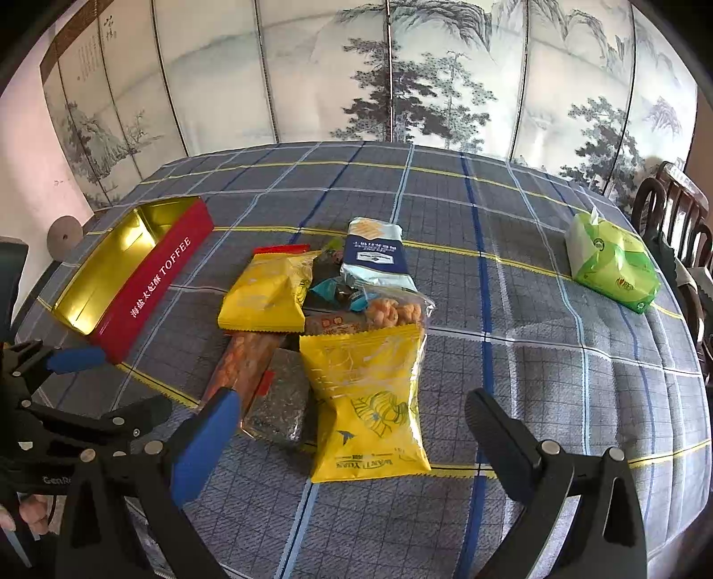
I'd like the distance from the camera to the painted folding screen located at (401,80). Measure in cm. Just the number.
68.9
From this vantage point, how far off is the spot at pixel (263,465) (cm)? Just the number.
15.6
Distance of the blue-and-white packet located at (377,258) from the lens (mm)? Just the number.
217
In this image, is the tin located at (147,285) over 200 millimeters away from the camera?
Yes
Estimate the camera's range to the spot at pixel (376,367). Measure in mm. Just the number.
154
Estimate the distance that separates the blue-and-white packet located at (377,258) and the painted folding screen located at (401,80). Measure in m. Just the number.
0.892
